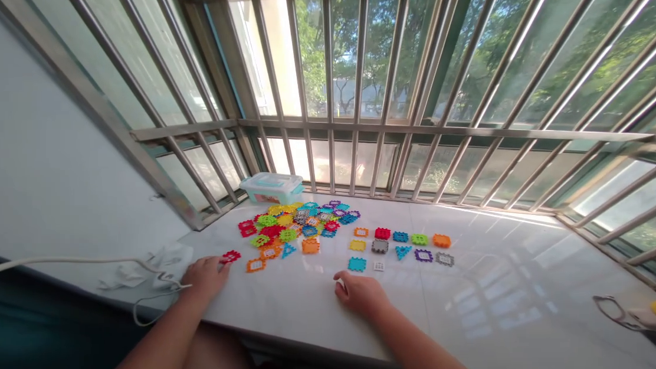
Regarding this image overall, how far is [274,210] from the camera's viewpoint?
2.625ft

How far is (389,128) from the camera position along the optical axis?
0.67m

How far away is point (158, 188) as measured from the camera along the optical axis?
0.59m

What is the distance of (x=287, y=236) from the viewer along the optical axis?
2.125ft

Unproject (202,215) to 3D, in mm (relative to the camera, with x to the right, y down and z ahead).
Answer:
(-504, 168, 780)

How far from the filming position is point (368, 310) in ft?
1.20

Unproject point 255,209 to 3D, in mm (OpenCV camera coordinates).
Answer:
(-318, 146, 838)

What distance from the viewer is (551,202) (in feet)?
2.44

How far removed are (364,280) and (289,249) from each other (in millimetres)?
286

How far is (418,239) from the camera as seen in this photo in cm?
59.4

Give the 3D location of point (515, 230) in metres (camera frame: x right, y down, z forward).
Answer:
(0.912, 0.292, 0.787)

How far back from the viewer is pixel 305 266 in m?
0.52

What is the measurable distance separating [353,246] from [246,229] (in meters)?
0.41

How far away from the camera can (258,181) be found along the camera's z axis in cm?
87.5

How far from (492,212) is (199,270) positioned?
114.3 cm

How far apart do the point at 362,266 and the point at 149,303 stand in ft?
1.78

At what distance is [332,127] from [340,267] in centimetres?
64.3

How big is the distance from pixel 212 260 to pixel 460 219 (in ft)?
3.38

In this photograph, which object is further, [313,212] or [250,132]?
[250,132]
